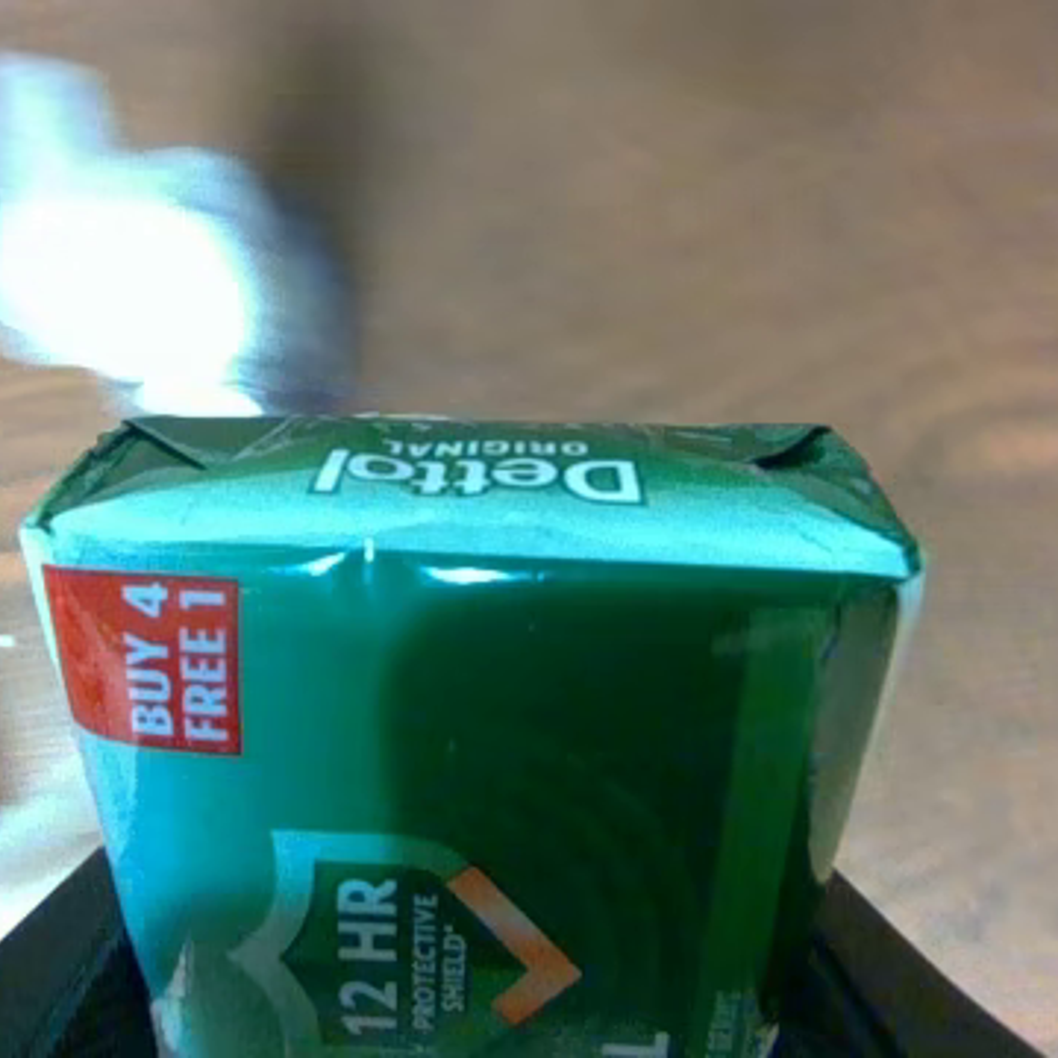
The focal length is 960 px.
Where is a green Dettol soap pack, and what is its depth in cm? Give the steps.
Pixel: (477, 656)
Edge pixels: (80, 737), (865, 737)
Apparent size = 865 - 80 = 785 px
Actual size ≈ 4.9 cm
Distance = focal length * actual size / apparent size = 960 * 4.9 / 785 = 6.0 cm
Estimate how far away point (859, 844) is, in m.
0.360
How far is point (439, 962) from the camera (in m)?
0.064
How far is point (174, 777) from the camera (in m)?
0.060
